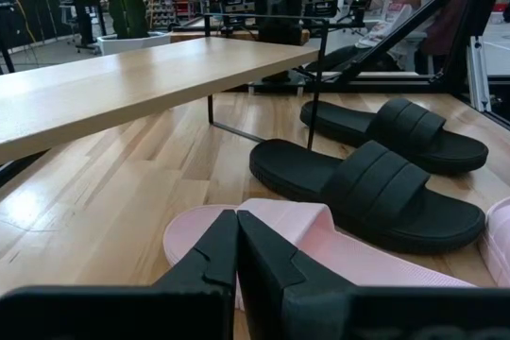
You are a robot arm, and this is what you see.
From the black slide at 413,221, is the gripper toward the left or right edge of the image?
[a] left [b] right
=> [a]
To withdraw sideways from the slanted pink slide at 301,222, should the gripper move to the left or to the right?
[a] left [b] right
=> [a]
